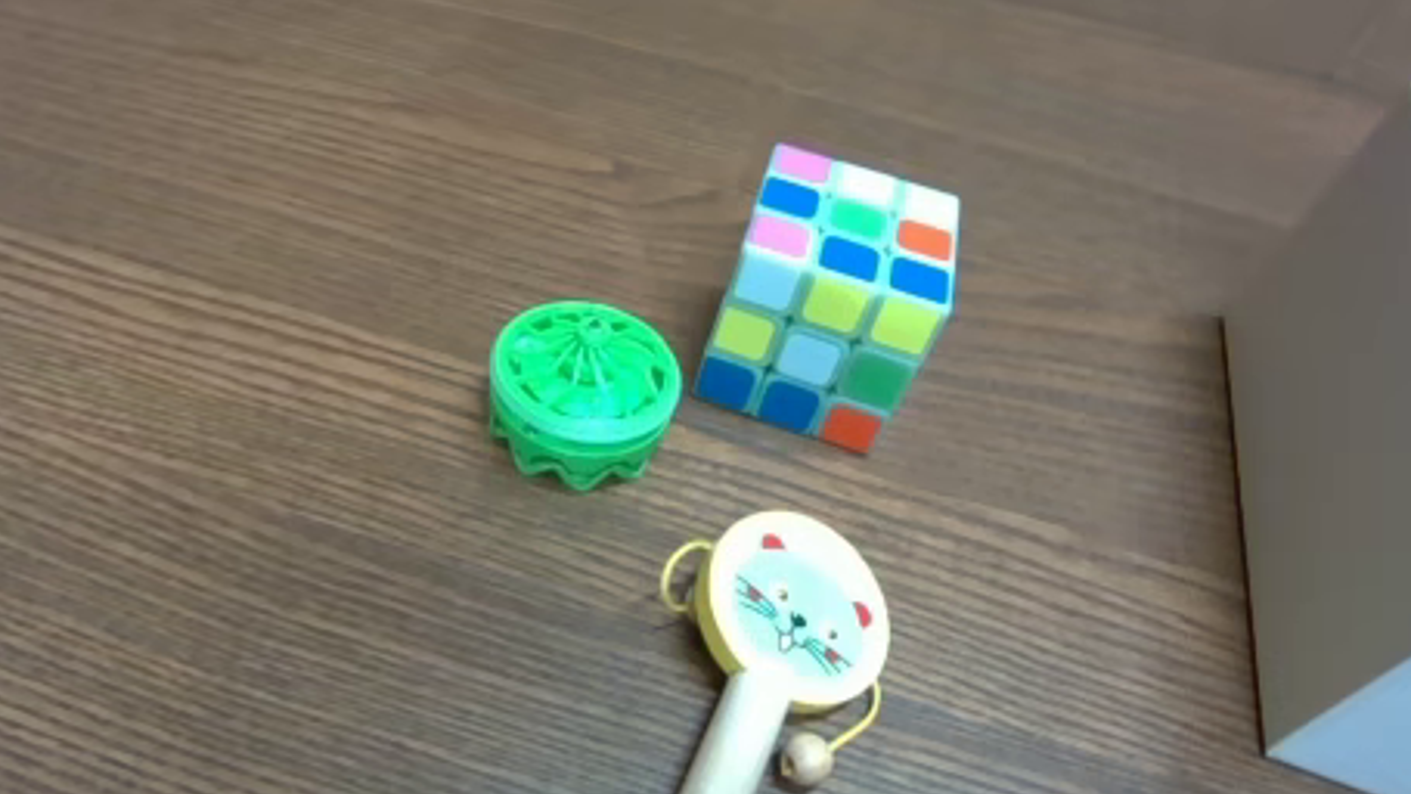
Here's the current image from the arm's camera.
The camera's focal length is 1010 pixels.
A lid slides in horizontally and hides the green disc only after hiding the colourful cube at pixel (835, 293). From which side of the image does it enter: right or left?
=> right
Suppose each object is pasted where the other one was. Is the green disc now to the right or left of the colourful cube at pixel (835, 293)?
=> right
If you swept your eyes up from the bottom edge of the picture, which of the colourful cube at pixel (835, 293) or the wooden cat-face rattle would you come to first?
=> the wooden cat-face rattle
